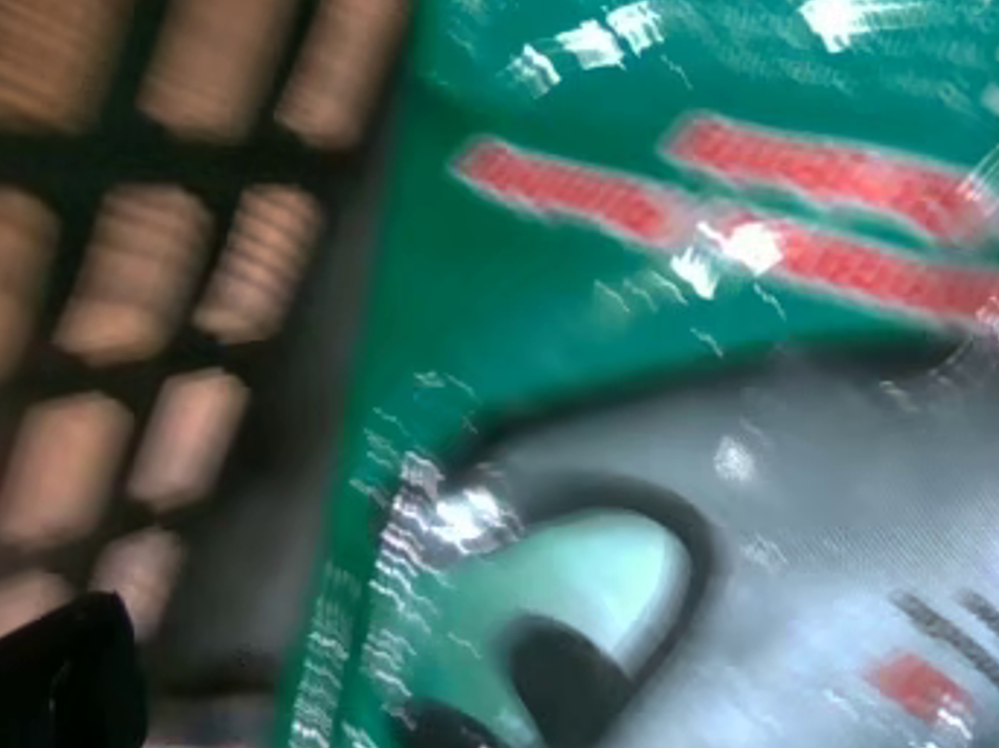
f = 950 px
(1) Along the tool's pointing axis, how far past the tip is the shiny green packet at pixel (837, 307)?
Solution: about 2.7 centimeters
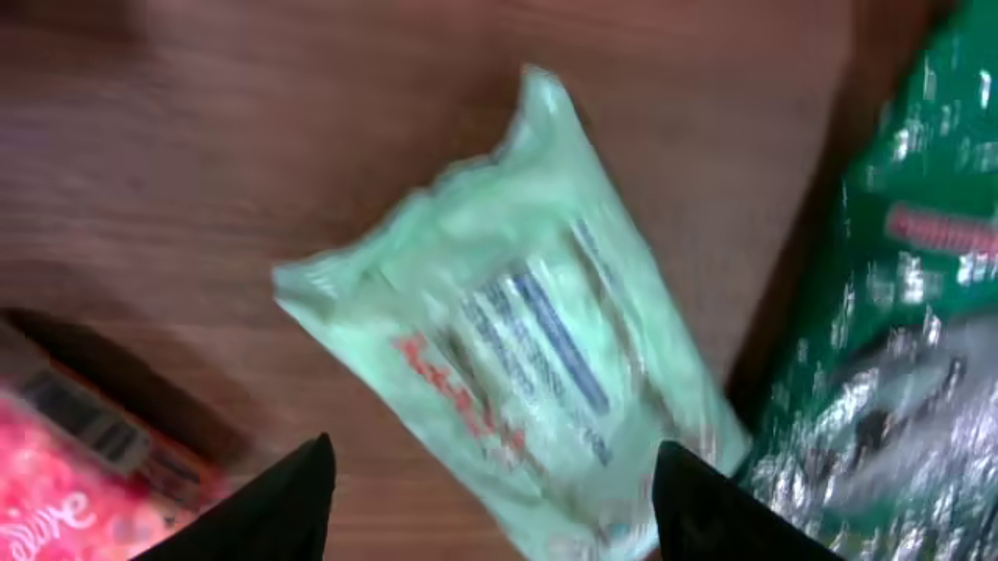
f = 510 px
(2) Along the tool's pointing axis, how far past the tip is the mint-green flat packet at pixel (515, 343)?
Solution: about 3.0 centimeters
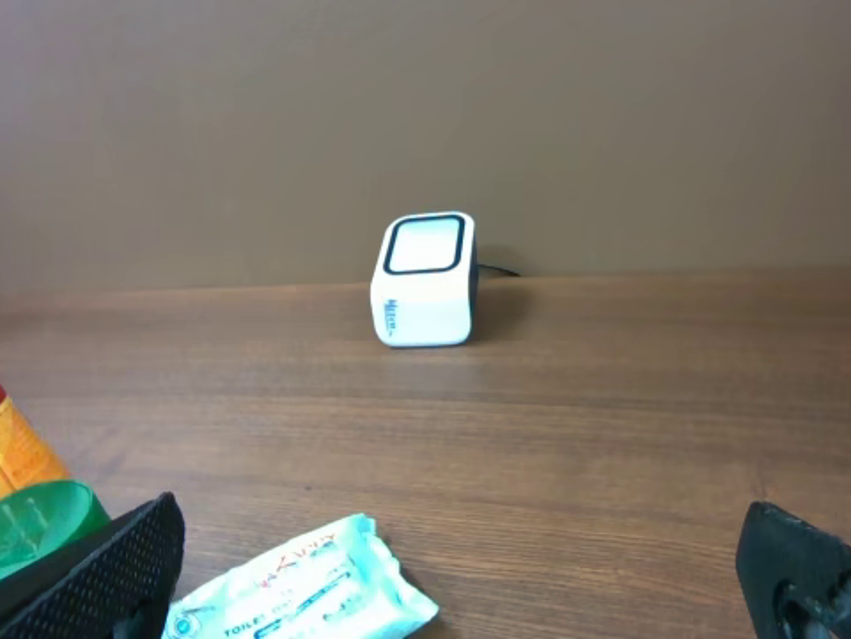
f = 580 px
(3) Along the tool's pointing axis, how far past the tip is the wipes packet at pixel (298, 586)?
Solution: about 12.2 centimeters
